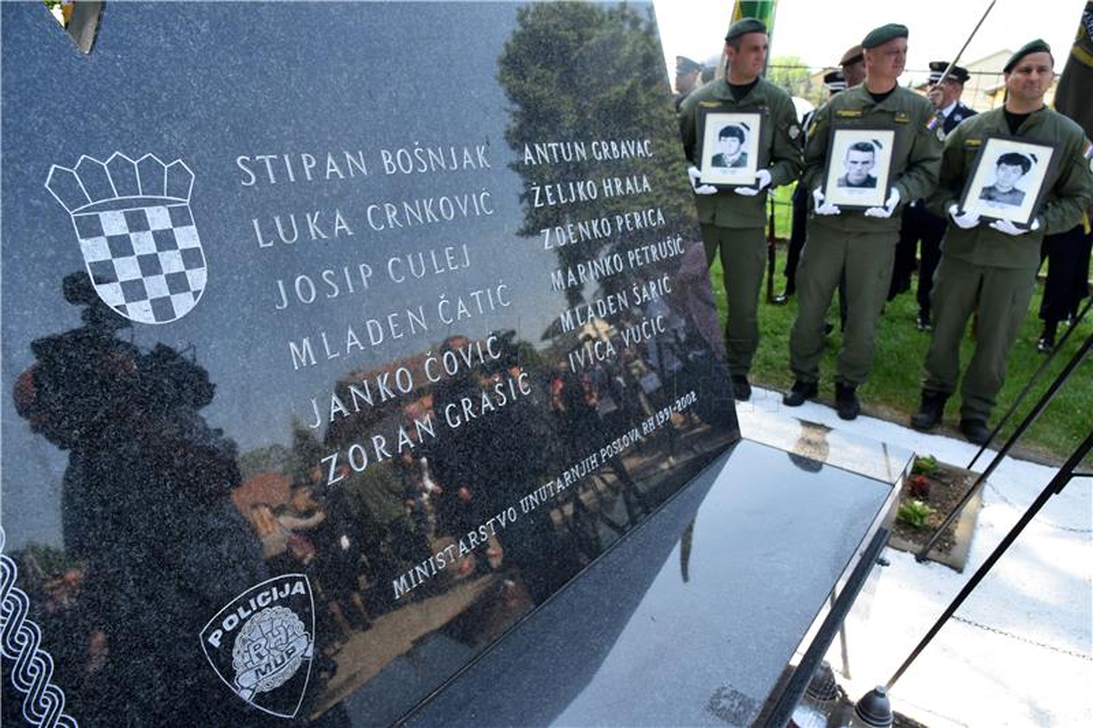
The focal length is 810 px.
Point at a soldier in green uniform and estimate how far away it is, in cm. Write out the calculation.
Location: (860, 230)
Edge pixels: (813, 396), (898, 25)
Size in pixels = √((898 - 813)² + (396 - 25)²) = 381 px
Real size ≈ 179.2 cm
Depth = focal length · real size / size in pixels = 810 · 179.2 / 381 = 381.0 cm
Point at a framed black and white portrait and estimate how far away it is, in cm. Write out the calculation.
Location: (1007, 179)
Edge pixels: (976, 213), (1041, 144)
Size in pixels = √((1041 - 976)² + (213 - 144)²) = 95 px
Real size ≈ 41.3 cm
Depth = focal length · real size / size in pixels = 810 · 41.3 / 95 = 352.1 cm
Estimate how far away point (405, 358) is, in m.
1.704
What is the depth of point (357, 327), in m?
1.640
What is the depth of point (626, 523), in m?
2.120
